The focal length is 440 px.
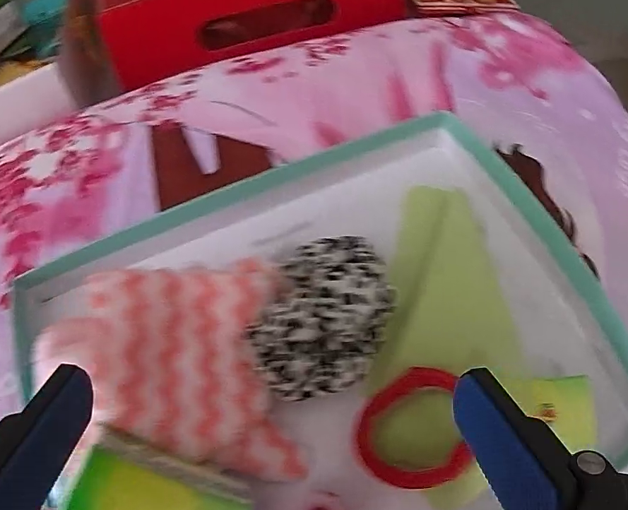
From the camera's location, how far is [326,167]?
258mm

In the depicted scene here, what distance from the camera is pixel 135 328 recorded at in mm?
143

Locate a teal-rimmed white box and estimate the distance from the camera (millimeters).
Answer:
[600, 305], 201 millimeters

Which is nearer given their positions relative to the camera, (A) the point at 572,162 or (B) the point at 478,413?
(B) the point at 478,413

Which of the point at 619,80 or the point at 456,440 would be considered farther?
the point at 619,80

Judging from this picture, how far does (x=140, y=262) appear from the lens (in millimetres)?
243

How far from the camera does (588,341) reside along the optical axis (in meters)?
0.21

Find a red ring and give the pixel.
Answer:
(414, 429)

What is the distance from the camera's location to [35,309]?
221 mm

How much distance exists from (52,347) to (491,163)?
253mm

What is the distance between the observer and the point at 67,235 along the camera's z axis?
25.5 cm

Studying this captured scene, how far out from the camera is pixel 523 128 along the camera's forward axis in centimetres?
29.2

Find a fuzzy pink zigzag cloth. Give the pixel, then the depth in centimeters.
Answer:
[184, 365], 15.6 centimeters

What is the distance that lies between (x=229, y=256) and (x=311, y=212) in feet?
0.18

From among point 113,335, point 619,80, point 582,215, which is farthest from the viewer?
point 619,80

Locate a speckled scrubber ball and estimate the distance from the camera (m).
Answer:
[322,319], 0.172 m

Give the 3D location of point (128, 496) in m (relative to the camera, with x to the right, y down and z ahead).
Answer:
(-0.062, 0.084, 0.123)

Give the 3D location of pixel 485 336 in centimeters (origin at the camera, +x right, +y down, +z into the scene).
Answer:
(8.5, 4.0, 19.9)

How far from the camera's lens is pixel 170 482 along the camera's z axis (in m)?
0.13

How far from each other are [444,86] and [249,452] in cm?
29.2

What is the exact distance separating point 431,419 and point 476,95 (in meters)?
0.25
